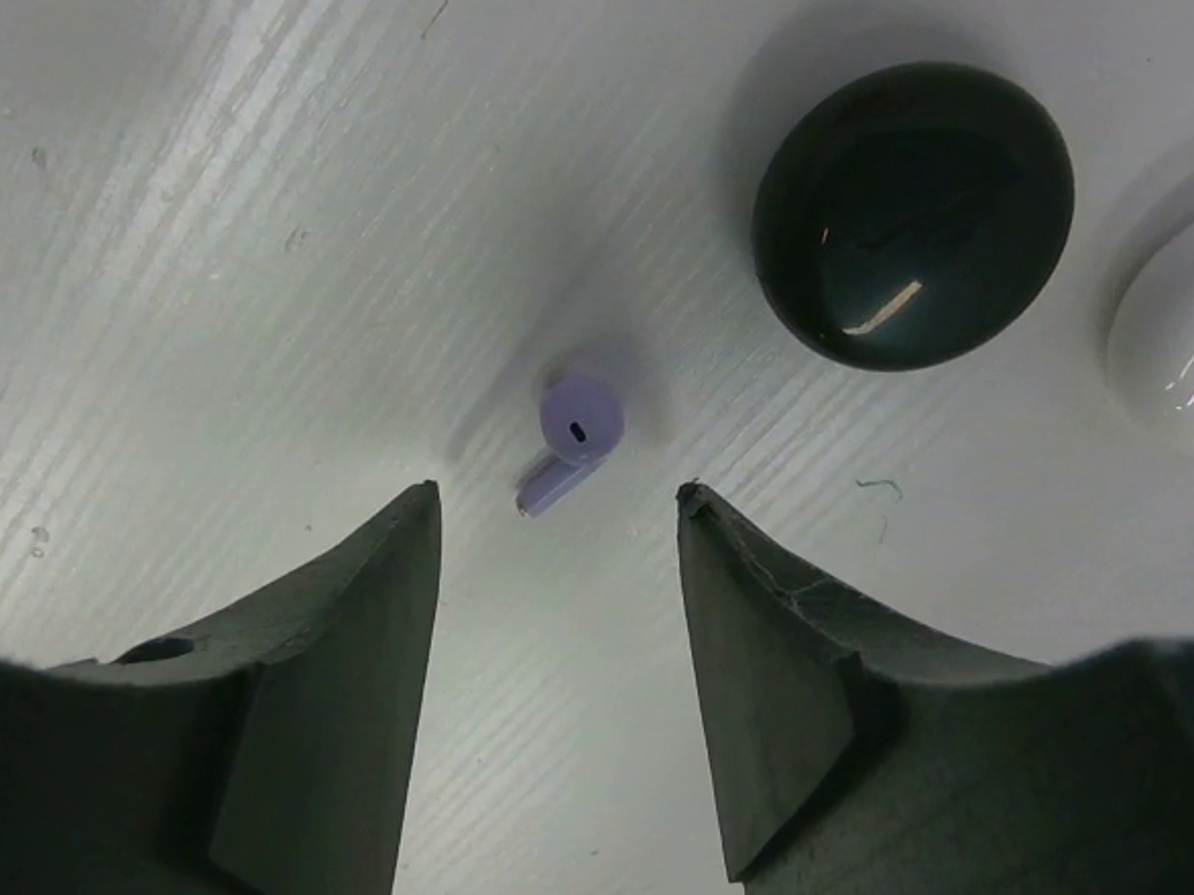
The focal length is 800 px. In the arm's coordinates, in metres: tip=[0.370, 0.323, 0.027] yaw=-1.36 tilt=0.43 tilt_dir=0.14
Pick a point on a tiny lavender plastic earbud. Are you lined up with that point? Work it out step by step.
Tiny lavender plastic earbud: pixel (580, 411)
Spot straight below the gripper: (558, 469)
Offset right in the picture ≈ 0.004 m
Offset up in the picture ≈ 0.017 m
Picture right, in the arm's axes = (cos(yaw), sin(yaw)) = (cos(-1.36), sin(-1.36)) = (0.209, -0.978)
Picture up, in the arm's axes = (-sin(yaw), cos(yaw)) = (0.978, 0.209)
Move = offset right × picture right + offset up × picture up = 0.004 × (0.209, -0.978) + 0.017 × (0.978, 0.209) = (0.017, 0.000) m
Target = tip + move = (0.370, 0.323) + (0.017, 0.000) = (0.387, 0.323) m
Length of the move = √(0.017² + 0.000²) = 0.017 m
Lined up (within 0.02 m)? 0.017 < 0.02, so yes
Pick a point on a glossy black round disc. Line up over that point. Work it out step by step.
Glossy black round disc: pixel (916, 204)
Spot straight below the gripper: (558, 469)
Offset right in the picture ≈ 0.053 m
Offset up in the picture ≈ 0.056 m
Picture right, in the arm's axes = (cos(yaw), sin(yaw)) = (cos(-1.36), sin(-1.36)) = (0.209, -0.978)
Picture up, in the arm's axes = (-sin(yaw), cos(yaw)) = (0.978, 0.209)
Move = offset right × picture right + offset up × picture up = 0.053 × (0.209, -0.978) + 0.056 × (0.978, 0.209) = (0.066, -0.040) m
Target = tip + move = (0.370, 0.323) + (0.066, -0.040) = (0.436, 0.283) m
Length of the move = √(0.066² + (-0.040)²) = 0.077 m
Lined up before the move (within 0.02 m)? 0.077 ≥ 0.02, so no
